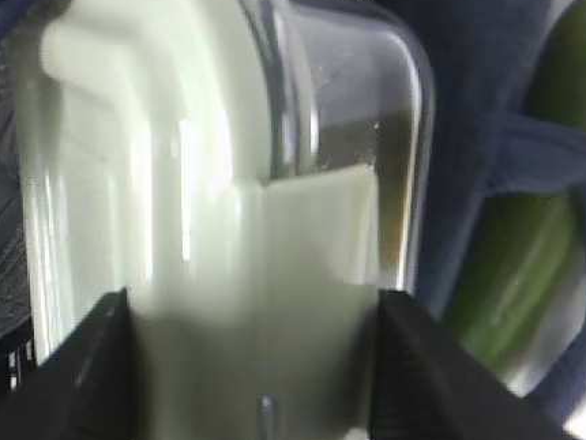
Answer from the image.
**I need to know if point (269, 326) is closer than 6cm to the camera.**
no

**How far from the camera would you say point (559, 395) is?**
~24.9cm

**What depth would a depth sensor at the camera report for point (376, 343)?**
~10.9cm

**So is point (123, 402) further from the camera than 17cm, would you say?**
no

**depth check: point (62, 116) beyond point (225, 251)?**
yes

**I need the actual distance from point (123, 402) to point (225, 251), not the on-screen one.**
~3.0cm

